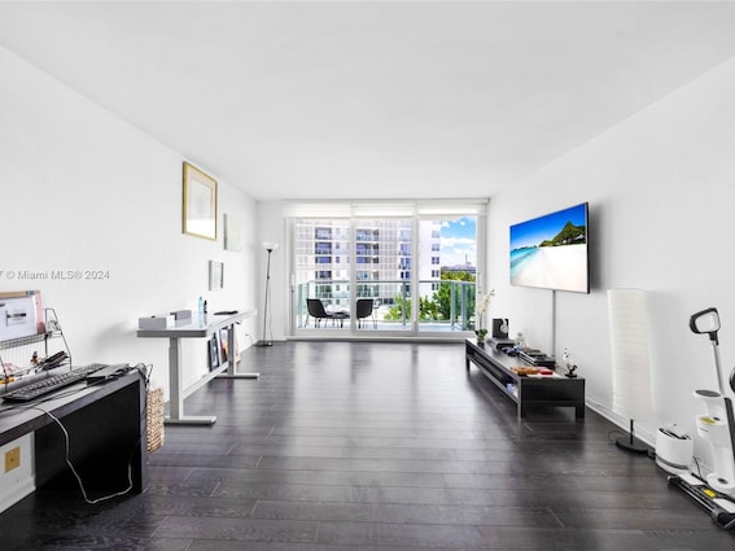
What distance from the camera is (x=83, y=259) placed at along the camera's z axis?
7.89 ft

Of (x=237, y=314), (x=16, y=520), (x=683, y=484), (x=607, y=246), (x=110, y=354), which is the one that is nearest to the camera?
(x=16, y=520)

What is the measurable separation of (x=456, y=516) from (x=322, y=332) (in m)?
4.73

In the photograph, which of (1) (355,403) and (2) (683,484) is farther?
(1) (355,403)

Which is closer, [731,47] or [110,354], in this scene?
[731,47]

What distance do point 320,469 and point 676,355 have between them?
2.42 metres

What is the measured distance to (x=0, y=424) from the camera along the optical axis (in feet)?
4.39

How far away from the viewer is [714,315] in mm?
2025

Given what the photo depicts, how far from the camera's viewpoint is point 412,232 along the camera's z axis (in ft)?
20.8

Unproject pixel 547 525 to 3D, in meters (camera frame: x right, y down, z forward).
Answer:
(0.88, 1.23, 1.83)

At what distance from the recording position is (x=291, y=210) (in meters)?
6.25

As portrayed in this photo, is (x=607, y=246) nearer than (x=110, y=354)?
No

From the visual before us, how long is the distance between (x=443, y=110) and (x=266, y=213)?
4.24 m

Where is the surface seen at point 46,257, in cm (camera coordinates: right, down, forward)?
(-191, -11, 212)

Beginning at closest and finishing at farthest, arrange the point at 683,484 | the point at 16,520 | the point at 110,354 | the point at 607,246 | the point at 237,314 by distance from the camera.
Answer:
the point at 16,520, the point at 683,484, the point at 110,354, the point at 607,246, the point at 237,314

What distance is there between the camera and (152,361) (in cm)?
316

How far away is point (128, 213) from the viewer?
2.86 m

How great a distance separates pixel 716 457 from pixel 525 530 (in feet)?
4.08

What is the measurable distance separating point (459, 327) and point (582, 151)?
12.3ft

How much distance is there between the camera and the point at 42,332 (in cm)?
206

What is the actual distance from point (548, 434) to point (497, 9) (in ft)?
9.15

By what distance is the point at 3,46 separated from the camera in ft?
6.07

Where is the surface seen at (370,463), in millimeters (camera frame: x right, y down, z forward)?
(13, 1216, 2372)
